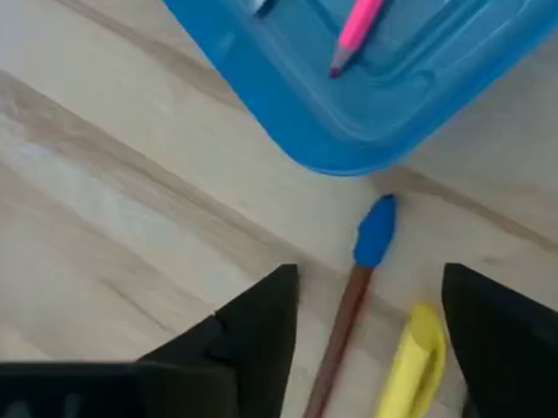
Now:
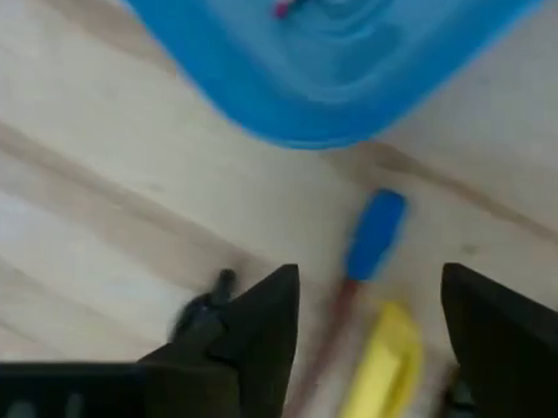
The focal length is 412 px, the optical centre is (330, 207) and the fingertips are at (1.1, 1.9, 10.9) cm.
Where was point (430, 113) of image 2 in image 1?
[453, 150]
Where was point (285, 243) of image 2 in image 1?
[333, 247]
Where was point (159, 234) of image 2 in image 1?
[242, 238]
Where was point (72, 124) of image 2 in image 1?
[191, 157]
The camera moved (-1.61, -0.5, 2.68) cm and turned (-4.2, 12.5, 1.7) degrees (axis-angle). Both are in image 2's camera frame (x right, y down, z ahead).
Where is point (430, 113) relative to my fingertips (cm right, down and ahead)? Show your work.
Same point in image 1: (453, 150)
Lens distortion: small
With the camera's turn undone = (453, 150) rotated by (4.2, -12.5, -1.7) degrees = (359, 119)
Parallax in x = 359 - 430 = -71 px
Pixels from centre = 359 - 330 = 29 px
Depth = (focal length * move right - pixels from centre * move ahead) / parallax = (412 * (-1.61) - 29 * 2.68) / (-71) = (-663.32 - 77.72) / (-71) = -741.04 / (-71) = 10.4 cm
Right of the camera = (x - centre x) * depth / focal length = (430 - 330) * 10.4 / 412 = 2.5 cm
Down from the camera = (y - centre y) * depth / focal length = (113 - 207) * 10.4 / 412 = -2.4 cm
From the fingertips = (right, down, depth) - fingertips = (2.5, -2.4, 10.4) - (1.1, 1.9, 10.9) = (1.4, -4.3, -0.5) cm
Is that point where the fingertips would close? no
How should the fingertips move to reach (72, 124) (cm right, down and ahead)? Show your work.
Same point in image 1: (191, 157)
Lens distortion: small
With the camera's turn undone = (191, 157) rotated by (4.2, -12.5, -1.7) degrees = (76, 125)
Parallax in x = 76 - 72 = 4 px, too small to triangulate
Estimated depth ~ 11.1 cm
Right of the camera = (x - centre x) * depth / focal length = (72 - 330) * 11.1 / 412 = -7.0 cm
Down from the camera = (y - centre y) * depth / focal length = (124 - 207) * 11.1 / 412 = -2.2 cm
From the fingertips = (right, down, depth) - fingertips = (-7.0, -2.2, 11.1) - (1.1, 1.9, 10.9) = (-8.1, -4.1, 0.2) cm
Is that point where the fingertips would close? no
